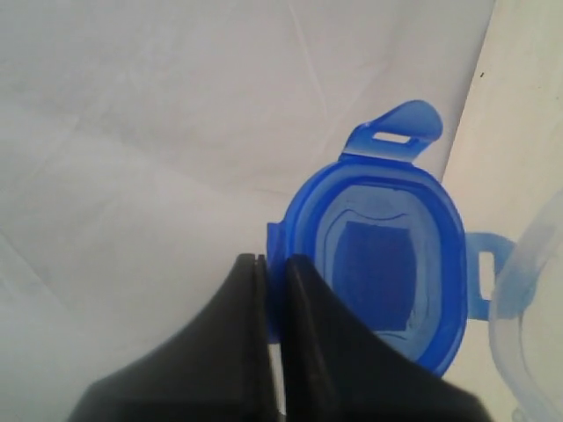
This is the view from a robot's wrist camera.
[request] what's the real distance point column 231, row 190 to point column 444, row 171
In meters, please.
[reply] 0.278 m
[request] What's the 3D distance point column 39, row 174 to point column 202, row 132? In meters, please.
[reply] 0.182 m
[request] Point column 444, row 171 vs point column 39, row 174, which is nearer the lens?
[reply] point column 39, row 174
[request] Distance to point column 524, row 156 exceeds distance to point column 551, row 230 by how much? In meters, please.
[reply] 0.070 m
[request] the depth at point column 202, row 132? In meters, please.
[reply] 0.518 m
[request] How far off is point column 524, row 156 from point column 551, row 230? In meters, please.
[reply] 0.098 m
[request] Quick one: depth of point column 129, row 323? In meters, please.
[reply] 0.468 m
